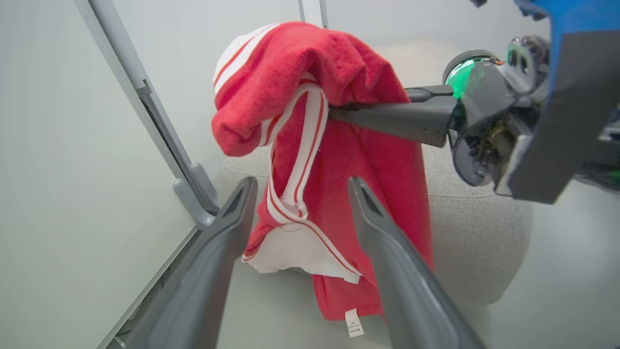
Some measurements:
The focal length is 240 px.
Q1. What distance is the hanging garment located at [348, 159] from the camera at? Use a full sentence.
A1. Measured from the camera, the hanging garment located at [348, 159] is 17 centimeters away.

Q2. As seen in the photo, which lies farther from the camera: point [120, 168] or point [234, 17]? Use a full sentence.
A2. Of the two, point [120, 168] and point [234, 17], the farther is point [234, 17].

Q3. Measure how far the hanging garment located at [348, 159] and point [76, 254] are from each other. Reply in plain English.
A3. Straight-line distance, the hanging garment located at [348, 159] to point [76, 254]: 59 centimeters.

